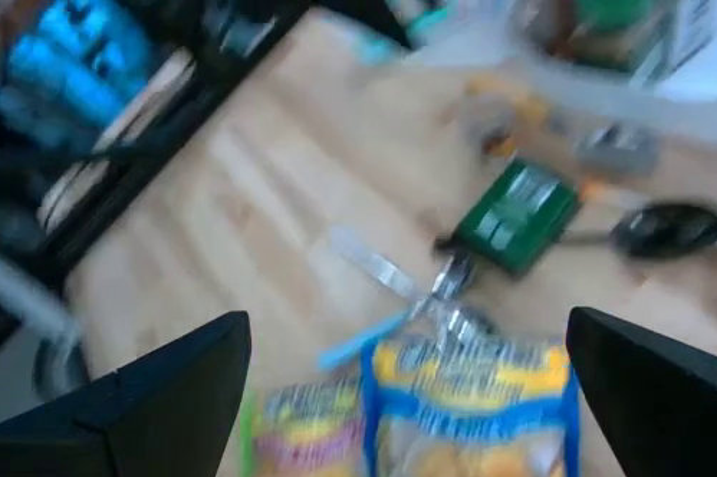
* **gripper lateral delta to the blue soy ramen pack at pixel <472, 407>:** right 0.049 m
* **the blue soy ramen pack at pixel <472, 407> ahead of fingertips along the tool axis:** 0.145 m
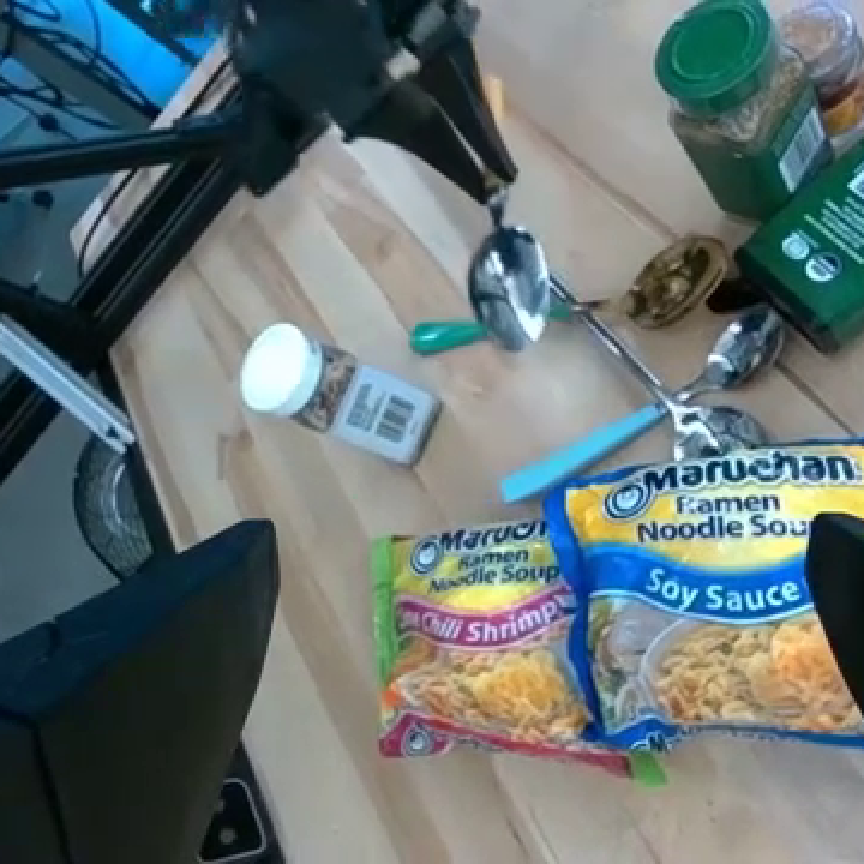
* **gripper lateral delta to the herb jar at pixel <814, 44>:** right 0.124 m
* **the white-lidded spice jar at pixel <308, 382> ahead of fingertips along the tool axis:** 0.257 m
